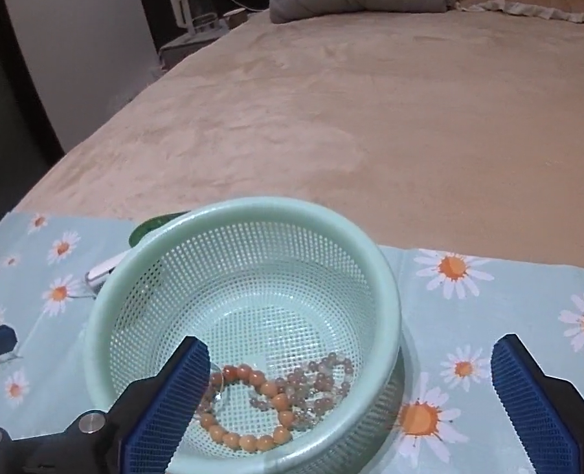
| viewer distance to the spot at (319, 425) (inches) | 7.1 |
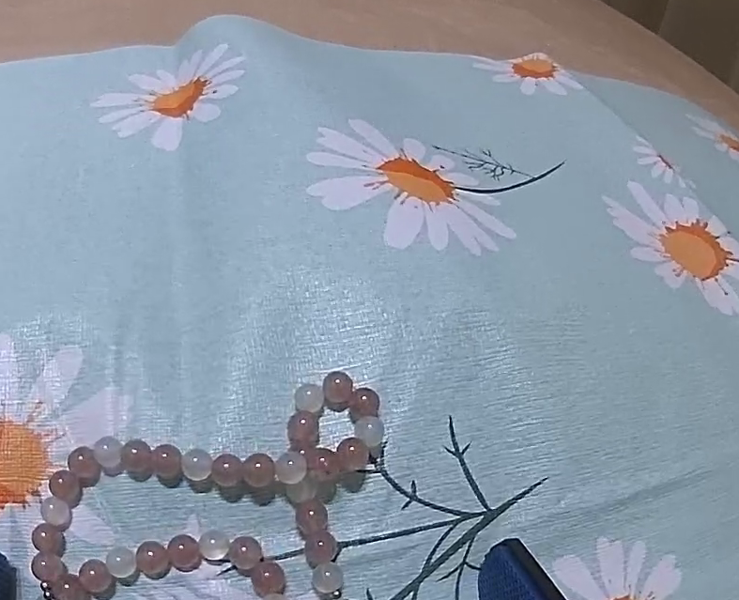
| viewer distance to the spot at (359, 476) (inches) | 4.4 |
